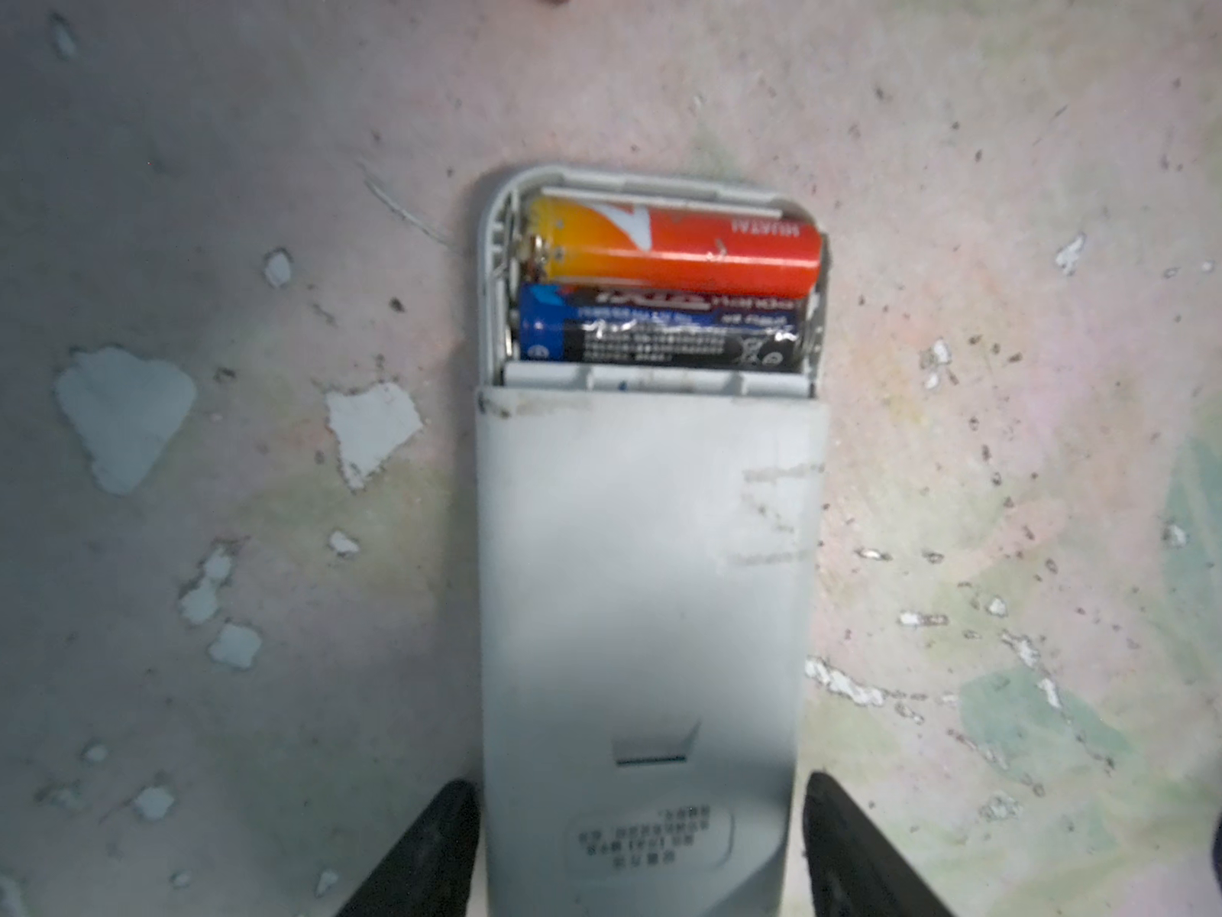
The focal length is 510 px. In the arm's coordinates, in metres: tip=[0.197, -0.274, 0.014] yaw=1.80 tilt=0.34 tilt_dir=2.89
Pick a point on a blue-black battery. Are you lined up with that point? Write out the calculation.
Blue-black battery: at (576, 322)
Spot straight below the gripper: (630, 799)
Gap right in the picture: about -0.009 m
Gap up in the picture: about 0.077 m
Picture right, in the arm's axes = (cos(yaw), sin(yaw)) = (cos(1.80), sin(1.80)) = (-0.227, 0.974)
Picture up, in the arm's axes = (-sin(yaw), cos(yaw)) = (-0.974, -0.227)
Move = gap right * picture right + gap up * picture up = -0.009 * (-0.227, 0.974) + 0.077 * (-0.974, -0.227) = (-0.073, -0.026) m
Target = tip + move = (0.197, -0.274) + (-0.073, -0.026) = (0.124, -0.300) m
Length of the move = sqrt((-0.073)^2 + (-0.026)^2) = 0.077 m
Lined up (within 0.02 m)? 0.077 >= 0.02, so no
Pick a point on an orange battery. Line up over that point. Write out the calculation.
Orange battery: at (591, 243)
Spot straight below the gripper: (630, 799)
Gap right in the picture: about -0.006 m
Gap up in the picture: about 0.087 m
Picture right, in the arm's axes = (cos(yaw), sin(yaw)) = (cos(1.80), sin(1.80)) = (-0.227, 0.974)
Picture up, in the arm's axes = (-sin(yaw), cos(yaw)) = (-0.974, -0.227)
Move = gap right * picture right + gap up * picture up = -0.006 * (-0.227, 0.974) + 0.087 * (-0.974, -0.227) = (-0.083, -0.026) m
Target = tip + move = (0.197, -0.274) + (-0.083, -0.026) = (0.114, -0.300) m
Length of the move = sqrt((-0.083)^2 + (-0.026)^2) = 0.087 m
Lined up before moving (within 0.02 m)? 0.087 >= 0.02, so no
